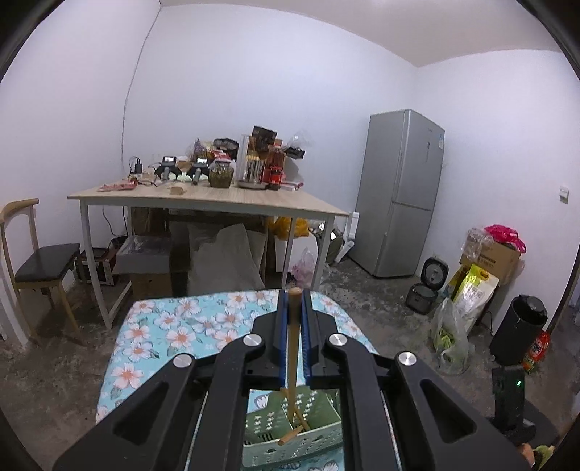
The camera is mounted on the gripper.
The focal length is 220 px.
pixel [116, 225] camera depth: 1.56 meters
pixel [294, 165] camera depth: 2.05 meters
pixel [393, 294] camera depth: 1.76 meters
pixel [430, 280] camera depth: 1.57 meters
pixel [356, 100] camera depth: 1.93 meters
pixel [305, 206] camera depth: 0.87 meters
